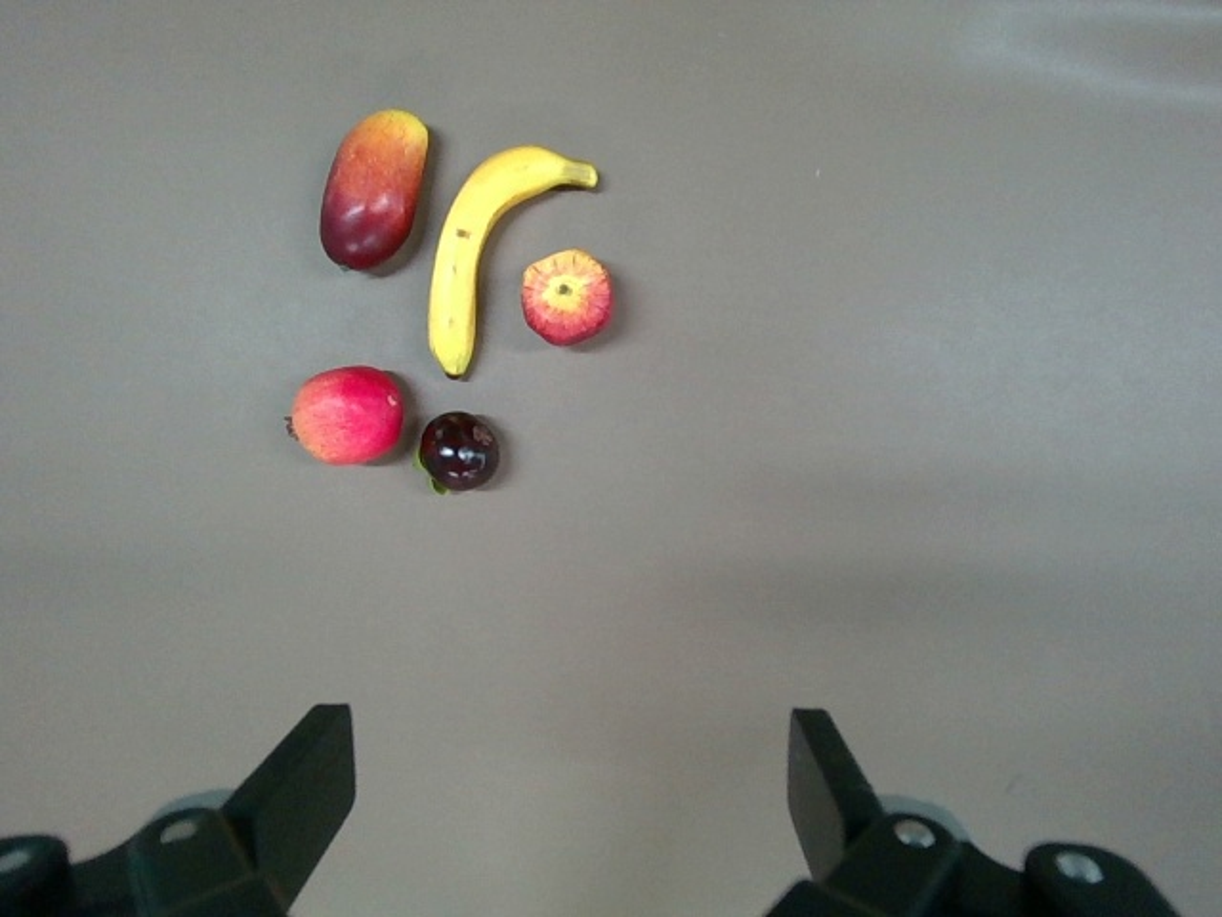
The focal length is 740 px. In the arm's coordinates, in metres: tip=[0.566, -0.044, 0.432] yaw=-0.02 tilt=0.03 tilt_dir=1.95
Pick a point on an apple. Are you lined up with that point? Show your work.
Apple: at (569, 298)
Where the gripper would land: (612, 513)
Gap right in the picture ~ -0.026 m
Gap up in the picture ~ 0.160 m
Picture right, in the arm's axes = (cos(yaw), sin(yaw)) = (cos(-0.02), sin(-0.02)) = (1.000, -0.020)
Picture up, in the arm's axes = (-sin(yaw), cos(yaw)) = (0.020, 1.000)
Move = gap right * picture right + gap up * picture up = -0.026 * (1.000, -0.020) + 0.160 * (0.020, 1.000) = (-0.023, 0.161) m
New position = tip + move = (0.566, -0.044) + (-0.023, 0.161) = (0.543, 0.117) m
Length of the move = sqrt((-0.023)**2 + 0.161**2) = 0.163 m
Lined up (within 0.02 m)? 0.163 >= 0.02, so no
